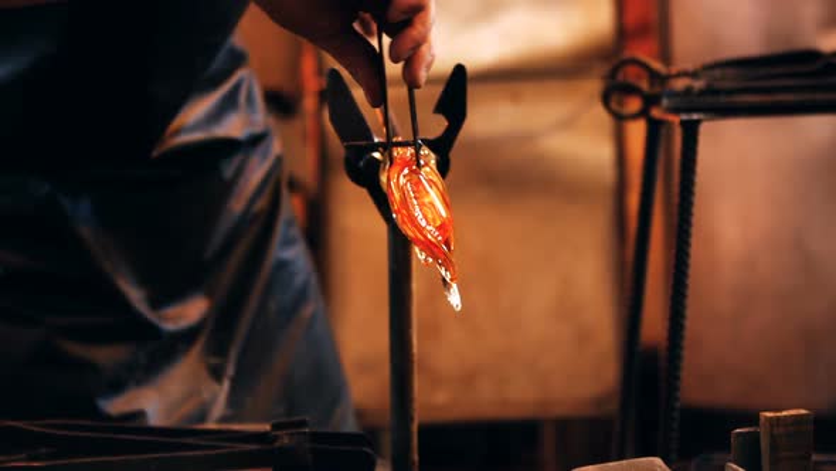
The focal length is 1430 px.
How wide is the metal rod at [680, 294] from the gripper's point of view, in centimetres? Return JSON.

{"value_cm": 1.6}

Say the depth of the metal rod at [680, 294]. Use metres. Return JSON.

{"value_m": 1.632}

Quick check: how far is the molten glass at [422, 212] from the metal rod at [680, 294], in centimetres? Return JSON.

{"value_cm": 56.2}

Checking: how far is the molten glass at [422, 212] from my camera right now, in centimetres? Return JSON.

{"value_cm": 116.3}

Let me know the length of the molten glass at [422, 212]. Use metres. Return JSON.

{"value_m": 0.142}

